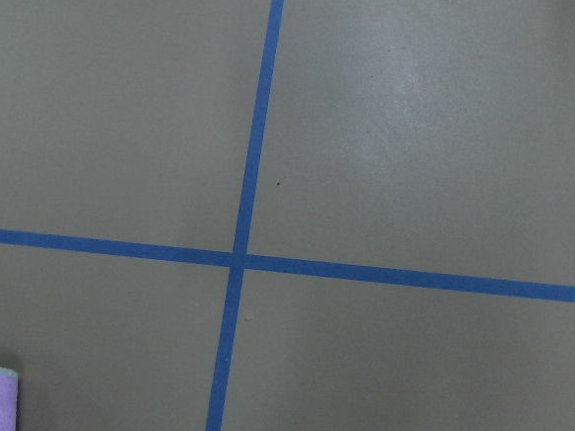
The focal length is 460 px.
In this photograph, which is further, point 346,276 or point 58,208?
point 58,208

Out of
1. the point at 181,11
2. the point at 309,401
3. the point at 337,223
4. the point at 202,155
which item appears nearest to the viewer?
the point at 309,401

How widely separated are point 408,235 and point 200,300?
0.14 meters

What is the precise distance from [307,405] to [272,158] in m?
0.17

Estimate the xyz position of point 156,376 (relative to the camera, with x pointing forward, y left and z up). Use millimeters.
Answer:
(301, 85, -105)

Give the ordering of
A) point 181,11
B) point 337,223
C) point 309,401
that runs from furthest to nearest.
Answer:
1. point 181,11
2. point 337,223
3. point 309,401

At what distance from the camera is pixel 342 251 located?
0.31 metres

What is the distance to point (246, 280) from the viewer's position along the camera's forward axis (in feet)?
1.01

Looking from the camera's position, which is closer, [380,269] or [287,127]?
[380,269]

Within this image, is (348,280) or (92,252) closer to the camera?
(348,280)

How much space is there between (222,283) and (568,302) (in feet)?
0.72

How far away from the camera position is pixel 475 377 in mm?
280

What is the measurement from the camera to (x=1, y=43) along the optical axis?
0.37 m

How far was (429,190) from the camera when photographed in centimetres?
30.8

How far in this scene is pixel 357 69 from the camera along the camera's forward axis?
33.4 cm

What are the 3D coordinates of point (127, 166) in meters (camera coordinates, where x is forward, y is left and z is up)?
(0.337, 0.118, 0.036)

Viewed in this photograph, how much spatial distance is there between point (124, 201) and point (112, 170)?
26 millimetres

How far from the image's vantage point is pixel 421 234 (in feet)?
0.99

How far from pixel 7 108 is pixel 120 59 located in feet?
0.32

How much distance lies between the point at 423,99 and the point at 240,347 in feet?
0.70

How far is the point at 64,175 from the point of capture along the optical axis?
34.1cm

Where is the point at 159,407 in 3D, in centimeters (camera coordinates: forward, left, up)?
(29.7, 8.2, -12.4)

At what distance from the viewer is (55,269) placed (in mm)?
325
